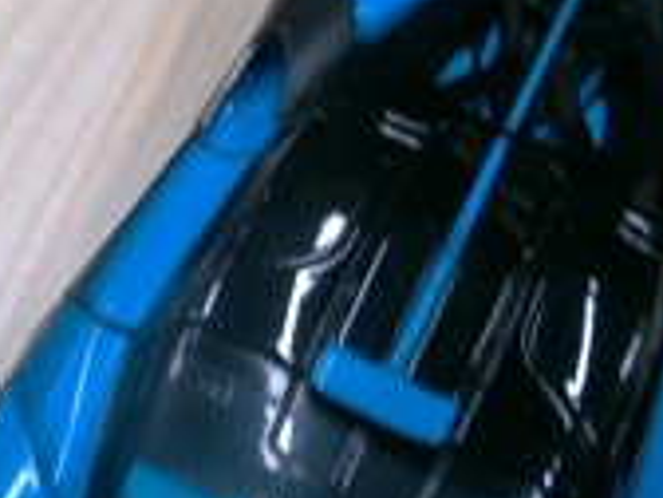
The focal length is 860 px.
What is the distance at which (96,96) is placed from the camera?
0.125m

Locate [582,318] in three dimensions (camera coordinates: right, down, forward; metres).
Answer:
(0.020, 0.006, 0.072)

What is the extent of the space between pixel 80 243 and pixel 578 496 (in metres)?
0.071

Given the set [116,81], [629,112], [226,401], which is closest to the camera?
[226,401]

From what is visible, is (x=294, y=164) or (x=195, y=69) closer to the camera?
(x=294, y=164)

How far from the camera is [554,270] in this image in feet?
0.240

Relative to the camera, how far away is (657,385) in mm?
75

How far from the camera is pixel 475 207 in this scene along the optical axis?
0.074m

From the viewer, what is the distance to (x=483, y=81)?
8.4 centimetres

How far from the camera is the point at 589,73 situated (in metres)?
0.087

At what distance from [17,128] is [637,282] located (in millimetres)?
85

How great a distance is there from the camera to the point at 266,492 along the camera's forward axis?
63mm

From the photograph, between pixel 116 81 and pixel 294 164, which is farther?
pixel 116 81

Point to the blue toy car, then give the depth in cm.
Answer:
[408, 385], 6.7 cm

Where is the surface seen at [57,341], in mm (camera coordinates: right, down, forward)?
(-24, 8, 72)

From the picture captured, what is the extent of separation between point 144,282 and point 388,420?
0.025 meters

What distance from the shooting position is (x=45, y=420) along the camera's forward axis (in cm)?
6.8

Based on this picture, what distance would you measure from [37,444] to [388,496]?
29 mm
